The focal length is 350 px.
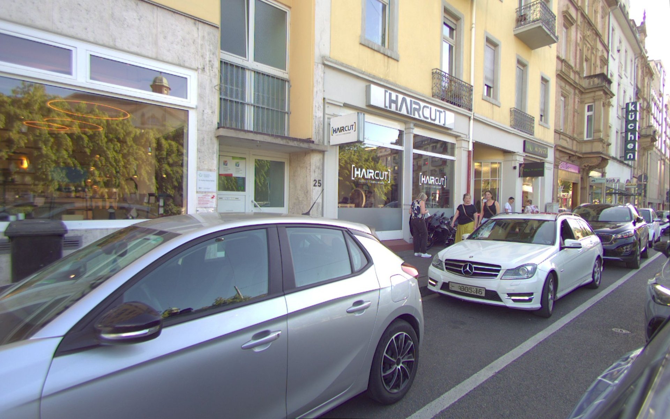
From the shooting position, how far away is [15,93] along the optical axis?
742cm

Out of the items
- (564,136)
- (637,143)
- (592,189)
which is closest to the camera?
(564,136)

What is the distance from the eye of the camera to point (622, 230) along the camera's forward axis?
342 inches

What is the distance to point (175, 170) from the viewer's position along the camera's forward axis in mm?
7058

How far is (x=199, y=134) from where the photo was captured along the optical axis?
19.9 ft

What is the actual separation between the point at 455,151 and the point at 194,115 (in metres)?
9.16

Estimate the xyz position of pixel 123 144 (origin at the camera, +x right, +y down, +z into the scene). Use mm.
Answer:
(-6709, -1887, 11200)

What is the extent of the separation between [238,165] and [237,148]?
1.14 feet

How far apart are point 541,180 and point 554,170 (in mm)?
1152

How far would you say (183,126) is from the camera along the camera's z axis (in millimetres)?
6495

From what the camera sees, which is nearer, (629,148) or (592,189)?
(592,189)

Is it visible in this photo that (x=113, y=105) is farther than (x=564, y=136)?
No

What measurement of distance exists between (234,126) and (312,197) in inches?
90.9

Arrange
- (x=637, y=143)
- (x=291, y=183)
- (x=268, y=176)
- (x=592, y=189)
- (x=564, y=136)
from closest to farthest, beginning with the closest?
1. (x=291, y=183)
2. (x=268, y=176)
3. (x=564, y=136)
4. (x=592, y=189)
5. (x=637, y=143)

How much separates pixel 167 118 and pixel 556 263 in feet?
25.3

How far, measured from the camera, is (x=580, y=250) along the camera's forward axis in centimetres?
577

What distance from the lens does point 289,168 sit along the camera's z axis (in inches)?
328

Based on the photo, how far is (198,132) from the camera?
6.01 meters

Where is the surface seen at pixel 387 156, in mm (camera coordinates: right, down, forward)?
(1695, -1399, 10234)

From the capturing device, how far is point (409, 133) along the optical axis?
1008 centimetres

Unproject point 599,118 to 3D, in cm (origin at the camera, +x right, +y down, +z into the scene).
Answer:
(1599, -497, 2060)

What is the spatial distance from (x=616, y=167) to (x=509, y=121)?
802 inches

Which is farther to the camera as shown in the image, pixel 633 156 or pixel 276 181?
pixel 633 156
